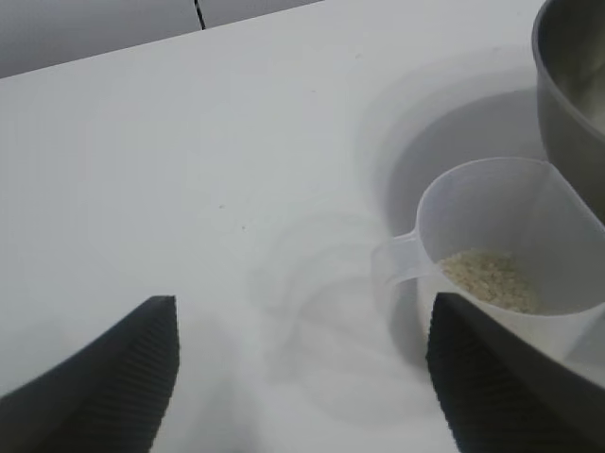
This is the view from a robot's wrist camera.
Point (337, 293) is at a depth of 25.6 cm.
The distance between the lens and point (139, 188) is 33.1 cm.
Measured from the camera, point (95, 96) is 41.6 cm away.
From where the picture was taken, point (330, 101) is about 36.8 cm away.
